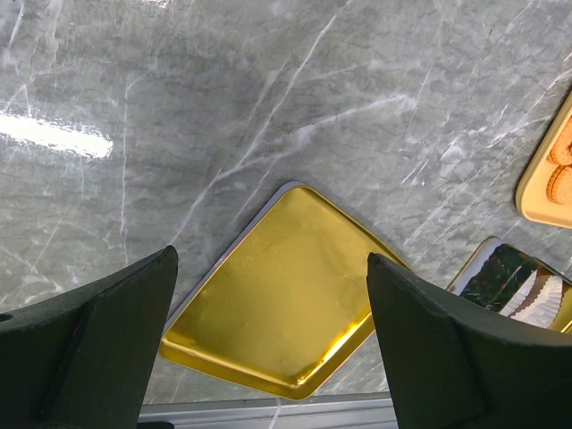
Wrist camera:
Q1. For alignment with the orange cookie located at (559, 189), what lateral step should the arm take?
A1. right 0.27 meters

Q2. How much does the wrist need to advance for the fingertips to be even with the yellow tray located at (279, 313)?
A2. 0.05 meters

Q3. Looking down the gripper's axis, how far ahead of the tips is the orange cookie located at (559, 189)?
A3. 0.16 meters

